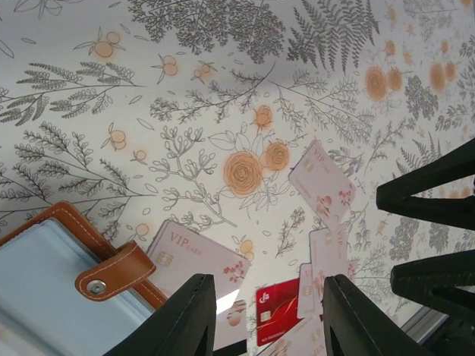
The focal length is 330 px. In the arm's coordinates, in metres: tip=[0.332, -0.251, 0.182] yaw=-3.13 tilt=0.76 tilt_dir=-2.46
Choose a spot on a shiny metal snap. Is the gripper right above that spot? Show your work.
Shiny metal snap: pixel (96, 287)
Where the gripper would land: (128, 223)
Gap right in the image ≈ -0.027 m
Gap up in the image ≈ -0.030 m
Image right, in the arm's axes = (cos(yaw), sin(yaw)) = (cos(-3.13), sin(-3.13)) = (-1.000, -0.012)
Image up, in the arm's axes = (-sin(yaw), cos(yaw)) = (0.012, -1.000)
Move = gap right · image right + gap up · image up = -0.027 · (-1.000, -0.012) + (-0.030) · (0.012, -1.000) = (0.027, 0.030) m
Target = tip + move = (0.332, -0.251) + (0.027, 0.030) = (0.359, -0.221) m
Length of the move = √(0.027² + 0.030²) = 0.040 m
Lined up (within 0.02 m)? 0.040 ≥ 0.02, so no
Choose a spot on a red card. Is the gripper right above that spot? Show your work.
Red card: pixel (278, 319)
Where the gripper would land: (128, 223)
Gap right in the image ≈ 0.136 m
Gap up in the image ≈ -0.106 m
Image right, in the arm's axes = (cos(yaw), sin(yaw)) = (cos(-3.13), sin(-3.13)) = (-1.000, -0.012)
Image up, in the arm's axes = (-sin(yaw), cos(yaw)) = (0.012, -1.000)
Move = gap right · image right + gap up · image up = 0.136 · (-1.000, -0.012) + (-0.106) · (0.012, -1.000) = (-0.137, 0.104) m
Target = tip + move = (0.332, -0.251) + (-0.137, 0.104) = (0.195, -0.147) m
Length of the move = √((-0.137)² + 0.104²) = 0.172 m
Lined up (within 0.02 m)? 0.172 ≥ 0.02, so no
